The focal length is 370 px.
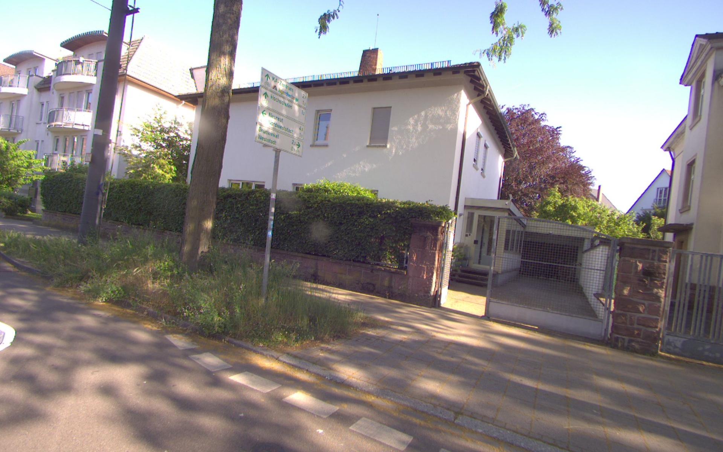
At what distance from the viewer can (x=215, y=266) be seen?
20.7 feet

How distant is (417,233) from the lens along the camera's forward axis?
7992 millimetres

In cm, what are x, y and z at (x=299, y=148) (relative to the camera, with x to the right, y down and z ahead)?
(-101, -135, 596)

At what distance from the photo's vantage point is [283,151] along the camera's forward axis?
5.67 metres

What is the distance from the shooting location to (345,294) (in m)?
8.20

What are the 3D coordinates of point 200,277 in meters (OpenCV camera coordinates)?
(-2.54, 0.62, 5.81)

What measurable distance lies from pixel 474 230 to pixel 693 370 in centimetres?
924

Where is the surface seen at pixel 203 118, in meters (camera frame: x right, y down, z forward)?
(-2.75, -1.94, 6.38)

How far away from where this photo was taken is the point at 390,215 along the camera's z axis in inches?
348

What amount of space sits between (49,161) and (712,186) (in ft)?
110

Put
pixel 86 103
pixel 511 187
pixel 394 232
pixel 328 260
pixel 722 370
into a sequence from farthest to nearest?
pixel 511 187 → pixel 86 103 → pixel 328 260 → pixel 394 232 → pixel 722 370

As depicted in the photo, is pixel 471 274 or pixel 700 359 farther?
pixel 471 274

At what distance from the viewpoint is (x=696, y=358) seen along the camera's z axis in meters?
5.90

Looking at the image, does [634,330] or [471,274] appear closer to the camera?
[634,330]

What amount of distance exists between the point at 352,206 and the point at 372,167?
19.2 feet

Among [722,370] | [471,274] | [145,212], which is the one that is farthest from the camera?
[471,274]

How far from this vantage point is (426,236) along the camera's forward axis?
7.88 metres

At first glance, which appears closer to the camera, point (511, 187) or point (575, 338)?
point (575, 338)

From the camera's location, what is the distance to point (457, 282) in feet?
44.5

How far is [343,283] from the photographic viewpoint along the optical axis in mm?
8832

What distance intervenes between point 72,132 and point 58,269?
22.2 metres

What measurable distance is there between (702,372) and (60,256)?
11451mm

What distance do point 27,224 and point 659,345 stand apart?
23219 mm
